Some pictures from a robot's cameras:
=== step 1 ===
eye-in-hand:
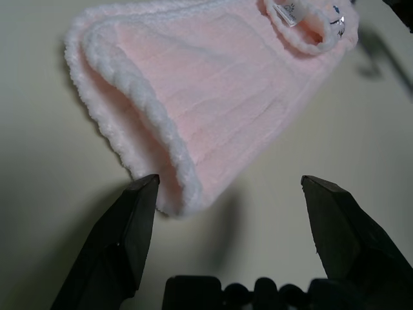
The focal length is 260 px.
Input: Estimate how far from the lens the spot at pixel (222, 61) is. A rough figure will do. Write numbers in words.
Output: fifteen centimetres
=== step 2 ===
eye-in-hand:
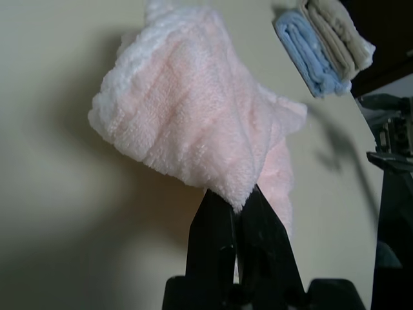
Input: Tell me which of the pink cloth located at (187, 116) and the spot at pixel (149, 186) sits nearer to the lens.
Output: the pink cloth located at (187, 116)
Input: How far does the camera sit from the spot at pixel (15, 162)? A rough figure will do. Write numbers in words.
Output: eleven centimetres
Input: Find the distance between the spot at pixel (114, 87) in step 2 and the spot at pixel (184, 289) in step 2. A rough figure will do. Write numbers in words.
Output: eight centimetres
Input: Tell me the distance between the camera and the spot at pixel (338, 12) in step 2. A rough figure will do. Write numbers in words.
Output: forty centimetres
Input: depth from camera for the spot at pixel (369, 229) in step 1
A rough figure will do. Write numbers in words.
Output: eight centimetres
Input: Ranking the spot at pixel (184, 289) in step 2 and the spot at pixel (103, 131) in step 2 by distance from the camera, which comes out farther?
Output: the spot at pixel (103, 131) in step 2
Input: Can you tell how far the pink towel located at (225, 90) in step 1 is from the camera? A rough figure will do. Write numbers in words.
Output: fourteen centimetres
